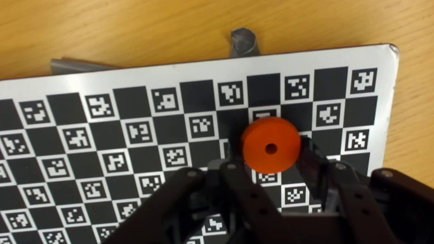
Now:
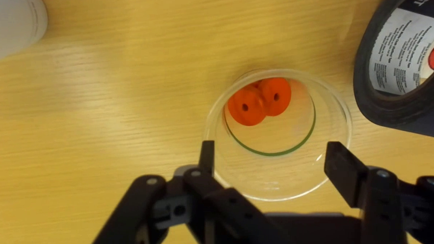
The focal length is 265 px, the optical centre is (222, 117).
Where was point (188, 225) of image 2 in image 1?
on the gripper
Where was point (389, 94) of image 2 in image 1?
out of view
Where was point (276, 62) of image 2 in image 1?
out of view
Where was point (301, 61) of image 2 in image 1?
out of view
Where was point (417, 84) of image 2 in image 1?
out of view
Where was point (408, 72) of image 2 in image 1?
out of view
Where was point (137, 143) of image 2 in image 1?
out of view
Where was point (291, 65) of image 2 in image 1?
out of view
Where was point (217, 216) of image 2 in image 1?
on the gripper
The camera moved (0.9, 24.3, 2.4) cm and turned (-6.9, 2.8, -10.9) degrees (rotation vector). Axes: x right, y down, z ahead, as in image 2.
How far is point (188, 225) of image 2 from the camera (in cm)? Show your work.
Same point in image 1: it moves with the camera, so can't triangulate
Estimated depth ≈ 11.9 cm
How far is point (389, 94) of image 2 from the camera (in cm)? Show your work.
Same point in image 1: out of view, so can't triangulate
Estimated depth ≈ 21.2 cm
